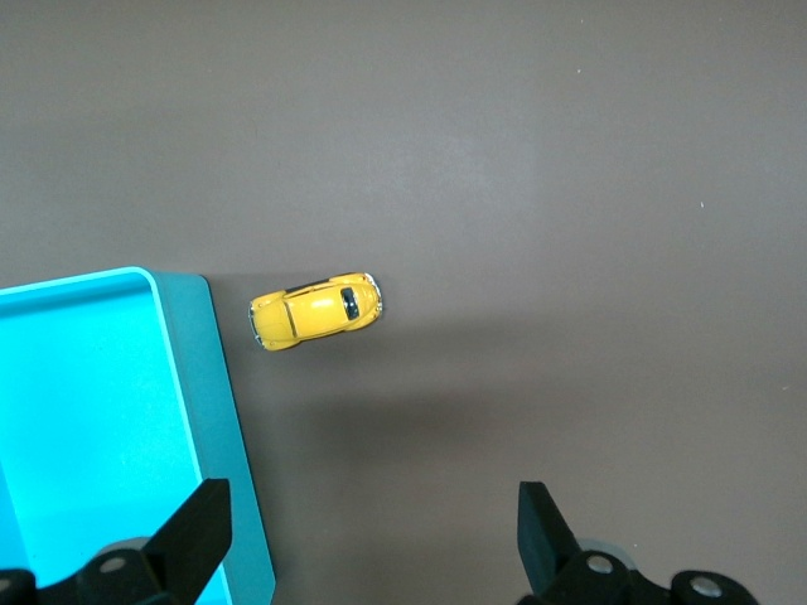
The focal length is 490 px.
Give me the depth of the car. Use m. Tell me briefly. Seen from the camera, the car lies at a depth of 0.392 m.
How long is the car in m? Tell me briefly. Taking its longest dimension, the car measures about 0.111 m.
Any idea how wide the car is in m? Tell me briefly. The real width of the car is roughly 0.044 m.
